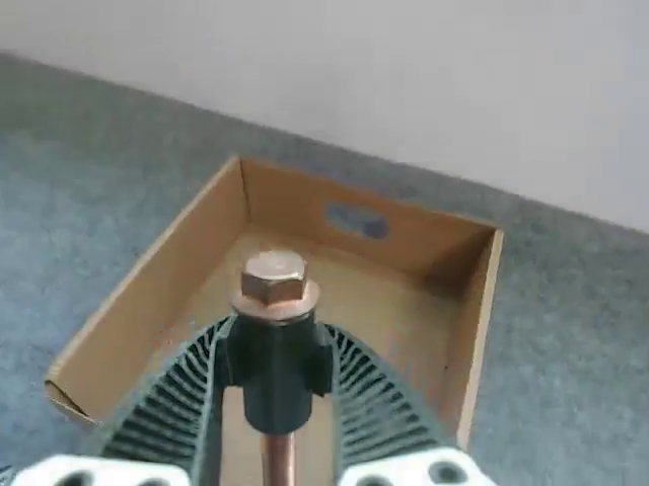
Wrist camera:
depth to the black sleeve at (271,375): 4.4 inches.
depth to pixel (115,387): 10.2 inches.
depth to pixel (394,100): 15.6 inches.
depth to pixel (329,281): 13.6 inches.
depth to pixel (429,167): 17.0 inches.
depth to pixel (543,48): 12.5 inches.
closer: pixel (192,428) or pixel (28,395): Pixel (192,428).
dist pixel (115,387) to the black sleeve at (271,375): 7.5 inches.
